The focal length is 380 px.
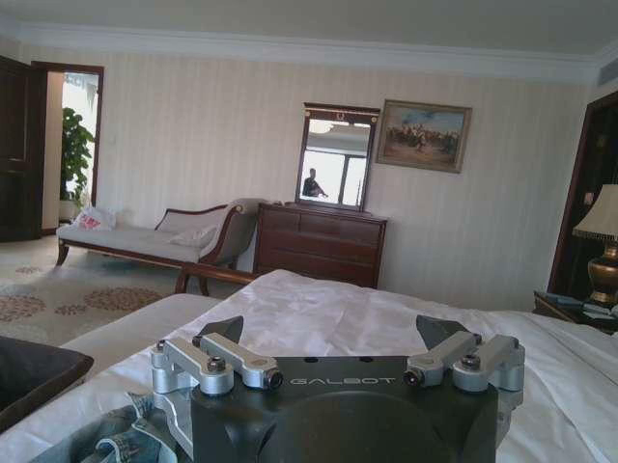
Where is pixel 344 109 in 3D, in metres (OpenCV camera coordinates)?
(0.324, -1.229, 3.662)

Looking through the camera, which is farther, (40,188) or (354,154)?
(40,188)

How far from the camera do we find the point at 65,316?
101.60 inches

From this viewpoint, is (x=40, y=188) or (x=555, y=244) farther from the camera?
(x=40, y=188)

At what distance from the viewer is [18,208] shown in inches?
171.97

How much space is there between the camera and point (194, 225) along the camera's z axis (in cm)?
402.5

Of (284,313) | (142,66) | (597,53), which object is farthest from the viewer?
(142,66)

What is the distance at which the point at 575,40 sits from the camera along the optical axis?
3036 millimetres

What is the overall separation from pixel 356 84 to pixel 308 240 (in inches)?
63.32

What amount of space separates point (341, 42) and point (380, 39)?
398 millimetres

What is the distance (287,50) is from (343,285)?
2886 mm

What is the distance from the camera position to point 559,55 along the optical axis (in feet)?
10.837

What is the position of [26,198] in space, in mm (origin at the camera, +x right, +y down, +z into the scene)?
(-3291, -448, 4370)

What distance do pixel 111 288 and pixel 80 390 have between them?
9.238ft

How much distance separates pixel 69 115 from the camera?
5152 mm

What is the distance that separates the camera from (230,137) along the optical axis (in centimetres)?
398.5

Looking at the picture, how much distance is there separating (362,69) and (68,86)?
3716 mm

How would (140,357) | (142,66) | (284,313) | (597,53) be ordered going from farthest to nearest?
1. (142,66)
2. (597,53)
3. (284,313)
4. (140,357)

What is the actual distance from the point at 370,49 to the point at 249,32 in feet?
3.872

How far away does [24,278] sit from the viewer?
320.3cm

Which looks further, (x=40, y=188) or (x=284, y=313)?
(x=40, y=188)

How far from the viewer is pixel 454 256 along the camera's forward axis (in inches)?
144.80

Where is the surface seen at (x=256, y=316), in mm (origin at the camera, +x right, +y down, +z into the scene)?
(-187, 277, 1315)
